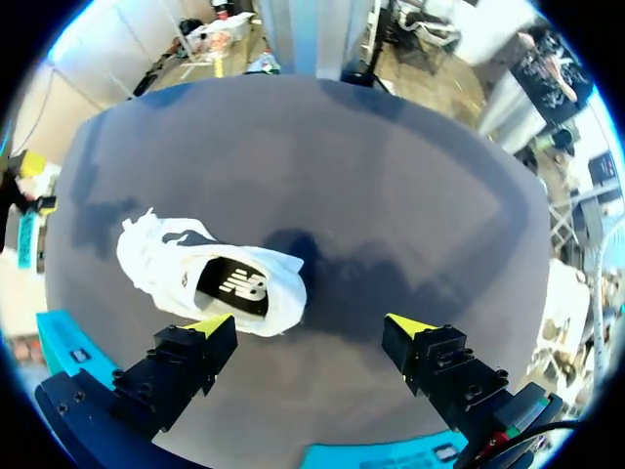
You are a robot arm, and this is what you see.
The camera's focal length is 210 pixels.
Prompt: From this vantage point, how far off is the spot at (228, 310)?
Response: It's about 20.4cm away.

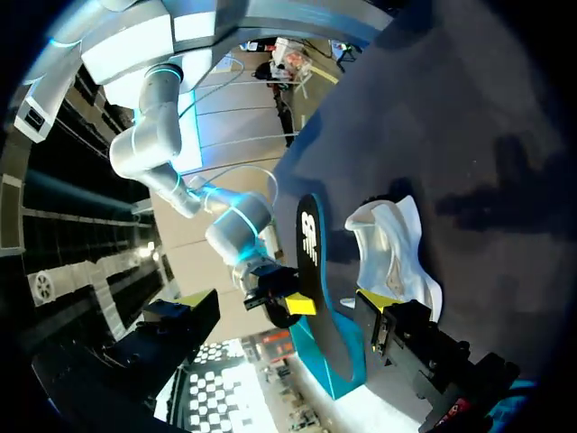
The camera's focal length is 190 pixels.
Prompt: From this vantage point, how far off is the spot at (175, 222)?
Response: It's about 200.1cm away.

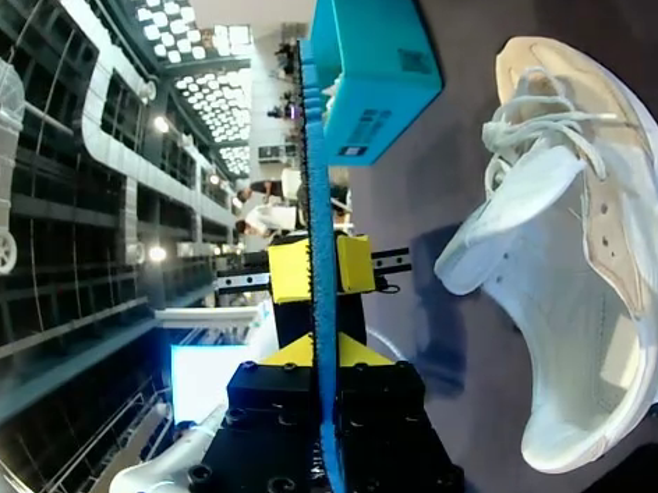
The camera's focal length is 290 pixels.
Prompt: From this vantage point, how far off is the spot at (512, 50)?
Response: It's about 14.6cm away.

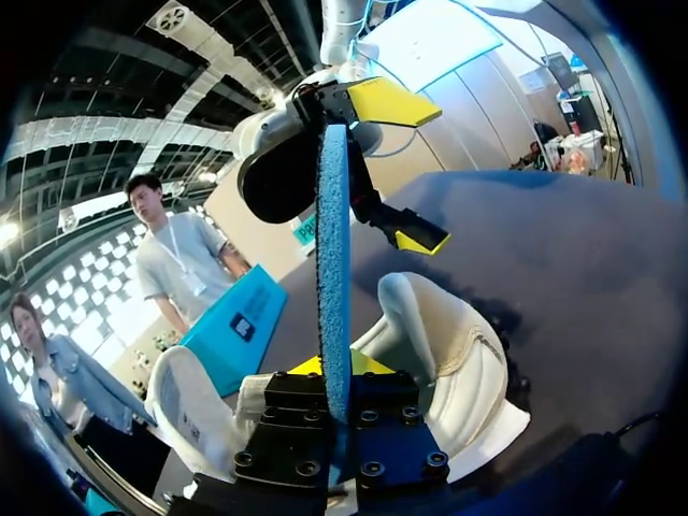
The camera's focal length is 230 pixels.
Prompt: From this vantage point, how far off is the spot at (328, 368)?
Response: It's about 6.5cm away.

